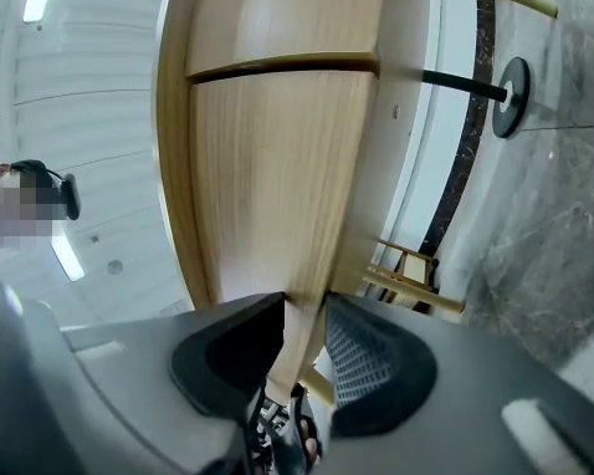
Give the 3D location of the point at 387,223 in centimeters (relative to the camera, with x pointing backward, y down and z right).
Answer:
(-109.7, -7.6, 56.0)

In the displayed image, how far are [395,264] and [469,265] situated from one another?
657mm

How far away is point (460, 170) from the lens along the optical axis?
704 mm

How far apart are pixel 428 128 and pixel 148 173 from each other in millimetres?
2872

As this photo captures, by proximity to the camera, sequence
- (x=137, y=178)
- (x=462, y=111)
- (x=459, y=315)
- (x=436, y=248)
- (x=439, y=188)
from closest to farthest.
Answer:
(x=459, y=315)
(x=462, y=111)
(x=439, y=188)
(x=436, y=248)
(x=137, y=178)

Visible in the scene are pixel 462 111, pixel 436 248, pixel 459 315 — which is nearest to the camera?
pixel 459 315

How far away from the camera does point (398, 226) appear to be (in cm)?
106.8

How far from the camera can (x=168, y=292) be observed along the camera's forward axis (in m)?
2.829

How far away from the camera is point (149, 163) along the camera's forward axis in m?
1.909

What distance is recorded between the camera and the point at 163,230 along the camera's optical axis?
2485mm

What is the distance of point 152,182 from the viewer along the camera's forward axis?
2050mm

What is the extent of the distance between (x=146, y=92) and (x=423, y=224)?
9.769 ft

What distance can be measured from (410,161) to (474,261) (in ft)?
2.109

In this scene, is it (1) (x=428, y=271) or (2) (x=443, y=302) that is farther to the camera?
(1) (x=428, y=271)

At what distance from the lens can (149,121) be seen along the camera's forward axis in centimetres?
164.6

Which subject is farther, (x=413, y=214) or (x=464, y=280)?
(x=413, y=214)

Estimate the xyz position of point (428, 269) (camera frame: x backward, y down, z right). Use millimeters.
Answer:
(-826, 179, 644)

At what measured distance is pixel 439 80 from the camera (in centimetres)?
38.7

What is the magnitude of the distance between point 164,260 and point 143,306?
82.6 cm

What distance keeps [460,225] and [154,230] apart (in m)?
3.242

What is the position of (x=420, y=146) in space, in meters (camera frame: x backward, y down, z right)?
(-0.795, -0.459, 0.656)

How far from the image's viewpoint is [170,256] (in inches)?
109.22
